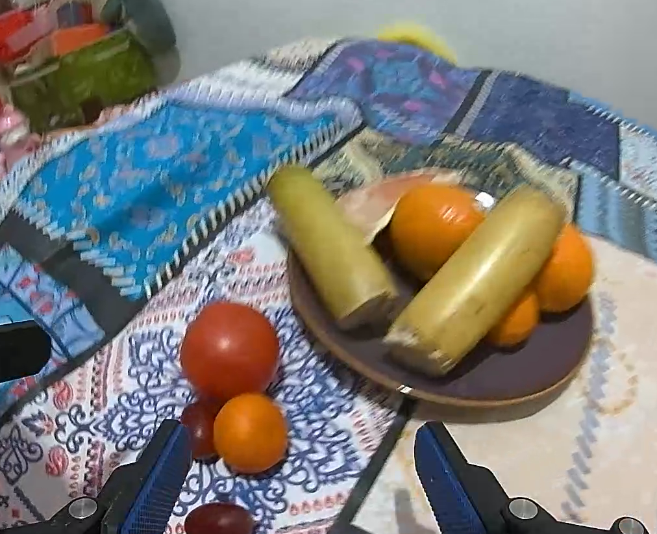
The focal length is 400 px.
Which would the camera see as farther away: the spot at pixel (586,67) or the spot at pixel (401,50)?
spot at pixel (586,67)

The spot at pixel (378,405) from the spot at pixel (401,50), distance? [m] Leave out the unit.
0.540

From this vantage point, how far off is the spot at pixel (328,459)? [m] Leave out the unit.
0.163

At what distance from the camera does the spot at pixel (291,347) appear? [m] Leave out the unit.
0.211

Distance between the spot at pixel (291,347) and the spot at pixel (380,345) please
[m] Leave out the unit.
0.048

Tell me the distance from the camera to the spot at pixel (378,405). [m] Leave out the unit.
0.186

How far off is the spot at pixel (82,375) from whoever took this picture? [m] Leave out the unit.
0.192

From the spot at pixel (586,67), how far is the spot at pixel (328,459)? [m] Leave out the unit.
1.379

